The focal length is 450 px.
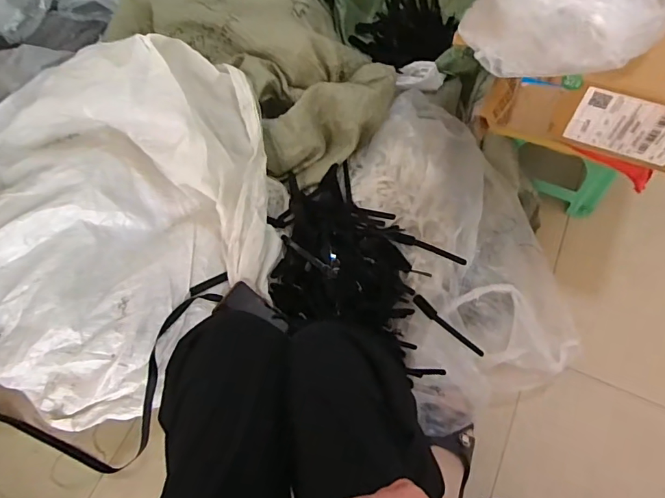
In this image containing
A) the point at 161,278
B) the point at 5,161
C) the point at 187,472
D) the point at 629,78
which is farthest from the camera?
the point at 5,161

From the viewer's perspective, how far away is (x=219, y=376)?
43.8 centimetres

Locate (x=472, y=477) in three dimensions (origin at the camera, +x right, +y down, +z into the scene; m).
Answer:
(0.227, 0.373, 0.741)

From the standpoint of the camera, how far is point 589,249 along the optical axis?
0.910 meters

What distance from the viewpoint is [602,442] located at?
0.770 m

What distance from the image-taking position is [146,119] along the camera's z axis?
72.8 centimetres

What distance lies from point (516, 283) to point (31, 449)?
908 millimetres

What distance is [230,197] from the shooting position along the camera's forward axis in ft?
2.463

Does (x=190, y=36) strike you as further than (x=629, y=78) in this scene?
Yes

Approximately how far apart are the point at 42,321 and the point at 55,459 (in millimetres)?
270

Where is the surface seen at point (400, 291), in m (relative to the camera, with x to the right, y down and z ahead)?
(0.119, 0.074, 0.796)

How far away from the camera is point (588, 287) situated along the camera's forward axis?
0.877 meters

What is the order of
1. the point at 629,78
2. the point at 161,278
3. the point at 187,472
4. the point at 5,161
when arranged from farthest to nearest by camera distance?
the point at 5,161 → the point at 161,278 → the point at 629,78 → the point at 187,472

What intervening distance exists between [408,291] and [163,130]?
49.2cm

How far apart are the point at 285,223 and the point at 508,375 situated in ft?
1.583

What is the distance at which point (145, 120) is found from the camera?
2.397ft

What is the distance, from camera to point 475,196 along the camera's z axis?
768mm

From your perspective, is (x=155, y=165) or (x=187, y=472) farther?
(x=155, y=165)

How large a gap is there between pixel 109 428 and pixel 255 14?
79.6 cm

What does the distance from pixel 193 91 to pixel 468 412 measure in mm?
707

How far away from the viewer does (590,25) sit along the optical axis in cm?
59.4

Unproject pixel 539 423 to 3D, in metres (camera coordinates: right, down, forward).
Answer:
(0.355, 0.299, 0.780)
